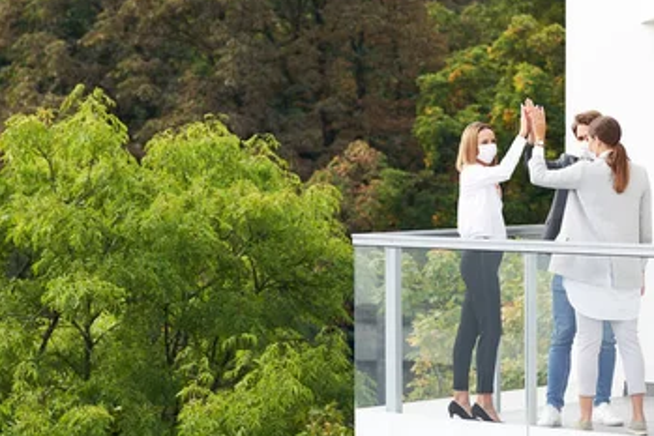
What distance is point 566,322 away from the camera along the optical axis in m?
14.8

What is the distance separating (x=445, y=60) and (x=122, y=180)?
58.8ft

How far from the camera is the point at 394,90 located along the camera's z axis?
47.7 metres

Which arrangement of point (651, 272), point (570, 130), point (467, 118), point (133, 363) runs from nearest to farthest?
point (651, 272) → point (570, 130) → point (133, 363) → point (467, 118)

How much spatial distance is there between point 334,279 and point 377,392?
1606cm

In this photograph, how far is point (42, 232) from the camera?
2813 centimetres

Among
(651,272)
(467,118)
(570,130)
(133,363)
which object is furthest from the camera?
(467,118)

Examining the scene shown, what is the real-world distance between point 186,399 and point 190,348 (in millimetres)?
1015

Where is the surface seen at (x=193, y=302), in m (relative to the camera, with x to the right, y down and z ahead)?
(-1.46, 0.93, 30.79)

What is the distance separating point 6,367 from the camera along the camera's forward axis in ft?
95.4

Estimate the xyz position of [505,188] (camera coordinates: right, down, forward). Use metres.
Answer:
(2.70, -0.46, 42.62)

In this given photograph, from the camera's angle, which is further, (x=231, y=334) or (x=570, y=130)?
(x=231, y=334)

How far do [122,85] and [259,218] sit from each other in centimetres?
1495

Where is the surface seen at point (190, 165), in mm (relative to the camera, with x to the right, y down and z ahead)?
(-1581, -606, 32414)

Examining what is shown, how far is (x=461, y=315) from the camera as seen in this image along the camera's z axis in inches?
616

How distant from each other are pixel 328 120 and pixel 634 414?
32.6m

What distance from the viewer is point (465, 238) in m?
15.5

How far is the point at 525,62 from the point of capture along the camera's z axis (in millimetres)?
44083

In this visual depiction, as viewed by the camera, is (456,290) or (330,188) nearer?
(456,290)

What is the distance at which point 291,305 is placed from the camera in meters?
31.9

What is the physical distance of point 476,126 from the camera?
52.5ft

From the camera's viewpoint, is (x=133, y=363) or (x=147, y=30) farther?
(x=147, y=30)

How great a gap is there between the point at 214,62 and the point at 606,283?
1290 inches
